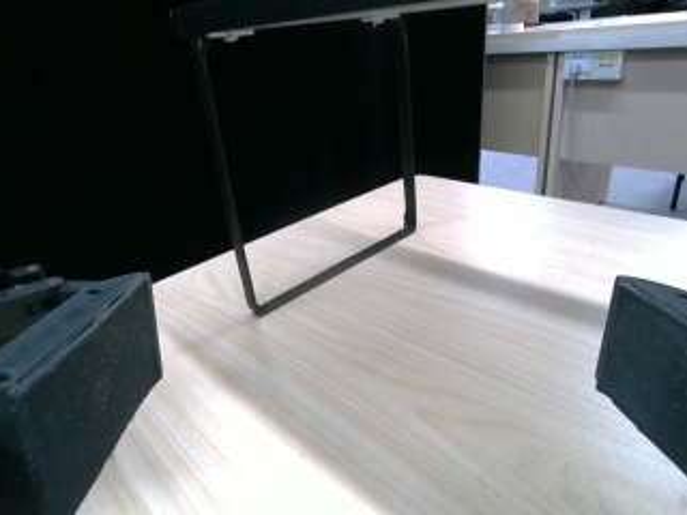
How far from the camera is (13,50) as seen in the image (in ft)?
3.09

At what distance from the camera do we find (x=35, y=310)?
0.23 meters

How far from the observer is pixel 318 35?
48.42 inches

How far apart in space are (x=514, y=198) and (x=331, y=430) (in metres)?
0.39

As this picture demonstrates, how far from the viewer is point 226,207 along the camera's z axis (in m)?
0.33

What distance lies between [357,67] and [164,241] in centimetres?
70.6

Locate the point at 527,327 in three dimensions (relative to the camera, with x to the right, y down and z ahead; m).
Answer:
(0.126, 0.048, 0.322)

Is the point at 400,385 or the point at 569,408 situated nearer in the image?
the point at 569,408

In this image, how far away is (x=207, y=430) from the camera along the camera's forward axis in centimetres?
26.3

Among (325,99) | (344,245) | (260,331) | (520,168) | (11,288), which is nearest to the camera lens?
(11,288)

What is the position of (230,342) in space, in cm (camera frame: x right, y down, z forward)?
(-8.2, 6.2, 33.7)

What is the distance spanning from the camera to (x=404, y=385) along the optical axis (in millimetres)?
281

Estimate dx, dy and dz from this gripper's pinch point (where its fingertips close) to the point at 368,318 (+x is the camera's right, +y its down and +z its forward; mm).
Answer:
(12, 37, 236)

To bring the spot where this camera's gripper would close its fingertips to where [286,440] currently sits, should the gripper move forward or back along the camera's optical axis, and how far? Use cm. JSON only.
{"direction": "forward", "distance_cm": 13.9}

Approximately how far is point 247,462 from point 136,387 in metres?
0.18

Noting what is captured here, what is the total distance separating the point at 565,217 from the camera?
18.85 inches

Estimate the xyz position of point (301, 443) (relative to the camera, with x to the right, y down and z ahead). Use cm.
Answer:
(-2.3, 10.0, 24.9)

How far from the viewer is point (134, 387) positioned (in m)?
0.08

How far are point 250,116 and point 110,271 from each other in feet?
1.83

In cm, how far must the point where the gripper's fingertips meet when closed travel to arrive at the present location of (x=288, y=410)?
18.3

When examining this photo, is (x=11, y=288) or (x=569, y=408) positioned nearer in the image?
(x=11, y=288)

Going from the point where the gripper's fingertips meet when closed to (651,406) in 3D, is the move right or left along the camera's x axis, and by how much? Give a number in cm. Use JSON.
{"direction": "right", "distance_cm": 4.7}

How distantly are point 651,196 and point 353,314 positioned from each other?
7.403 feet

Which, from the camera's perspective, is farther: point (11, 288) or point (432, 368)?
point (432, 368)

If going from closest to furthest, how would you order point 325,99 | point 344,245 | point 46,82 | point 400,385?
point 400,385 < point 344,245 < point 46,82 < point 325,99

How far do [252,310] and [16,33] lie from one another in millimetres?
972

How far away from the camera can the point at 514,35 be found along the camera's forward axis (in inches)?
63.87
